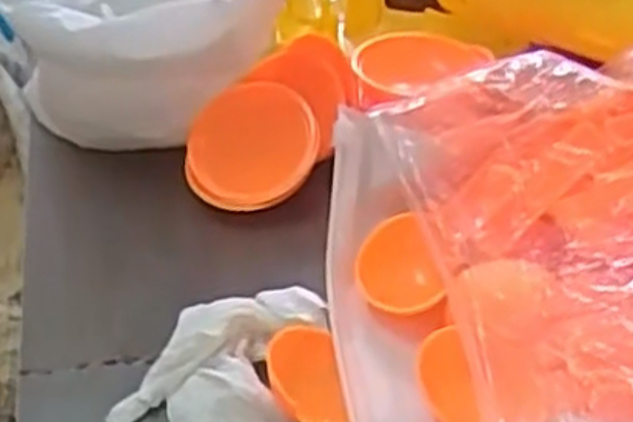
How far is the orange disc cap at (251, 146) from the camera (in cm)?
41.0
